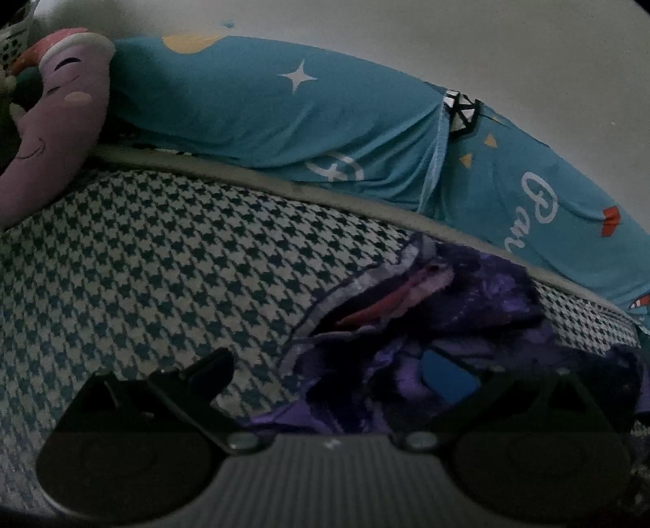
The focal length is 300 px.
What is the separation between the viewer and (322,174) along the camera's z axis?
1.223 feet

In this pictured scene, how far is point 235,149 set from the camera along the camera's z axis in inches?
14.48

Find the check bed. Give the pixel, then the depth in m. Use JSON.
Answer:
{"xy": [163, 264], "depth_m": 0.263}

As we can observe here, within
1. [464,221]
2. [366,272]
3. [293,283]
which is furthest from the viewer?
[464,221]

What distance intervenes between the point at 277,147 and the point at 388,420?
32.9 cm

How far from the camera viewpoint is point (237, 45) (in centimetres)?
31.3

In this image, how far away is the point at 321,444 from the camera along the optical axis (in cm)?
5.9

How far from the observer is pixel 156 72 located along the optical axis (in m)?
0.316

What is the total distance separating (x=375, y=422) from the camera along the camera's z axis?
0.516ft

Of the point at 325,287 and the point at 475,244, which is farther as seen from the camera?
the point at 475,244

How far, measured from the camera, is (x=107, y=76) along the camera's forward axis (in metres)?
0.278

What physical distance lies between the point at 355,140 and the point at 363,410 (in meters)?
0.299

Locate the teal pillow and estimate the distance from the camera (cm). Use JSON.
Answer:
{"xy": [285, 114], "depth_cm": 34.2}

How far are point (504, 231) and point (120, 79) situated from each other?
1.996 feet

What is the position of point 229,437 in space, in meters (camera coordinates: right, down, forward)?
(-0.023, 0.041, 0.061)

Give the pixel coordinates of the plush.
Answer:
(53, 134)

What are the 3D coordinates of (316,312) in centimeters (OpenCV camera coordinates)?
(-0.6, 3.2, 19.9)

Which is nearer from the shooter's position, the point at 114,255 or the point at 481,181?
the point at 114,255

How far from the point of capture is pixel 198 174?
0.352m

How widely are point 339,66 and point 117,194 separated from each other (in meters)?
0.310
